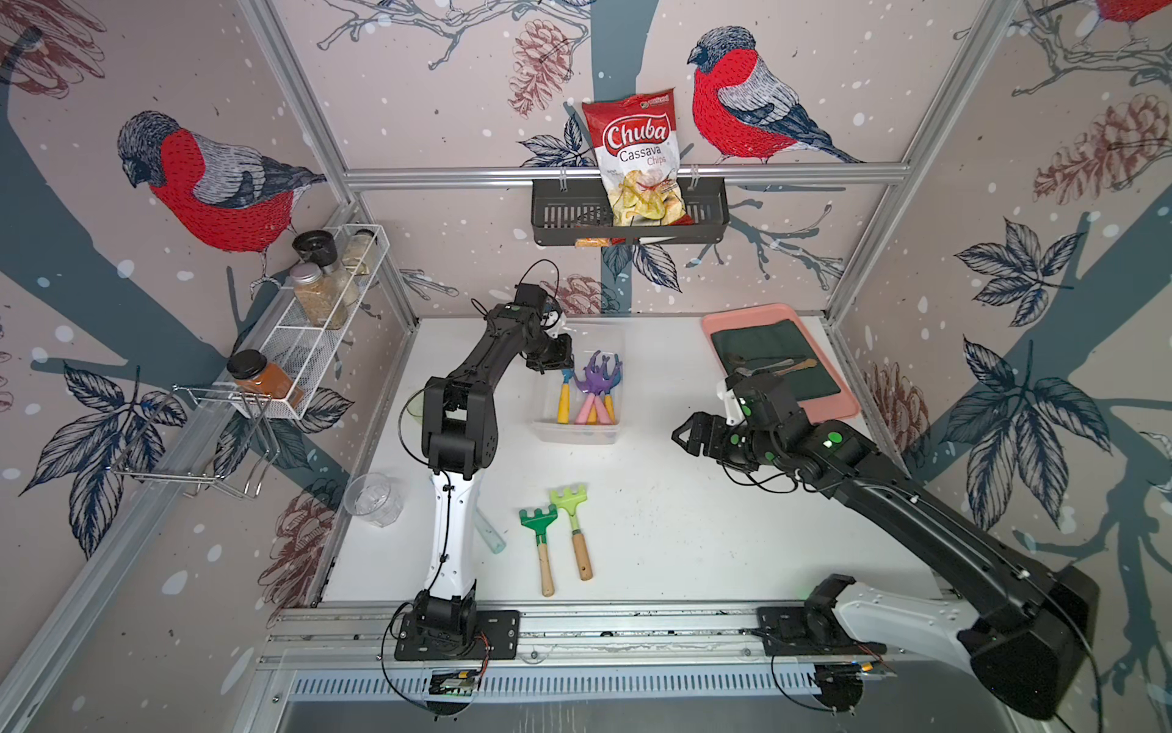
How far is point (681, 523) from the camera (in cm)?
87.0
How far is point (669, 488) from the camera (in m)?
0.914
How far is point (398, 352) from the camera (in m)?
1.225
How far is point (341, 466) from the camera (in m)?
0.960
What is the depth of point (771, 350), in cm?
115.1
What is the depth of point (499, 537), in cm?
85.1
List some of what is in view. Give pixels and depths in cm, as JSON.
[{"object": "lime green rake wooden handle", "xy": [571, 500], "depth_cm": 90.3}, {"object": "blue fork yellow handle", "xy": [610, 384], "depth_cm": 105.2}, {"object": "white wire shelf", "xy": [324, 299], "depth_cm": 73.5}, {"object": "dark green rake wooden handle", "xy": [539, 522], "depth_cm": 86.9}, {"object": "beige spice jar silver lid", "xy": [321, 294], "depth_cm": 73.0}, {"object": "metal spoon on cloth", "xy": [741, 371], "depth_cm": 108.9}]
